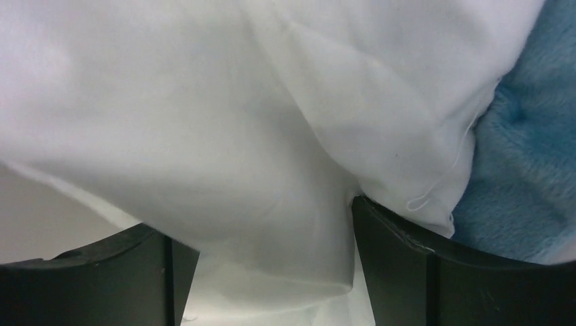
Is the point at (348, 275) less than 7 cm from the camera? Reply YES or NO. NO
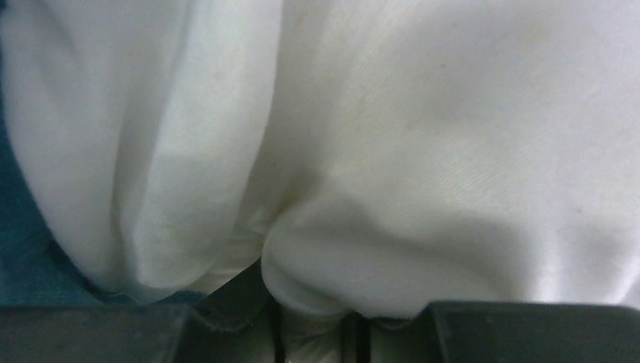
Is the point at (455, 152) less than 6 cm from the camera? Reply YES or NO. NO
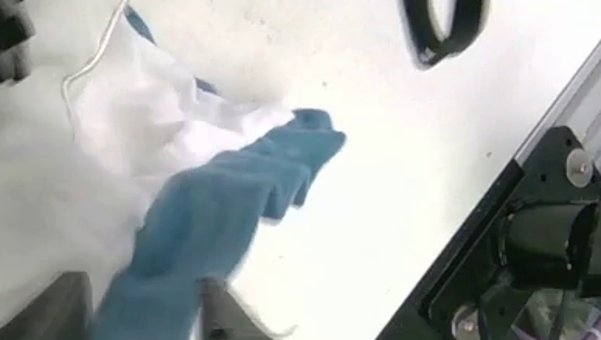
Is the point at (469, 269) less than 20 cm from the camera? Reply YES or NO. NO
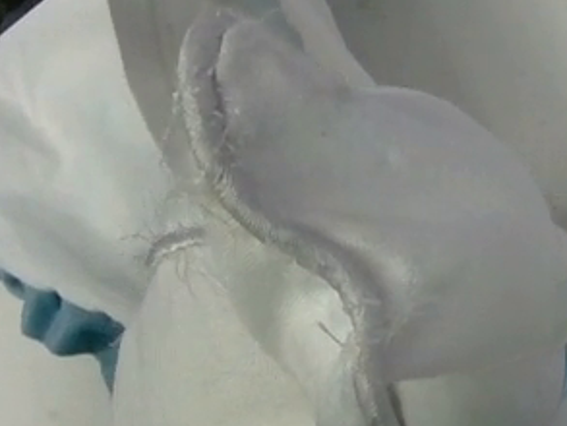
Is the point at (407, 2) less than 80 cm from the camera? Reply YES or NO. YES
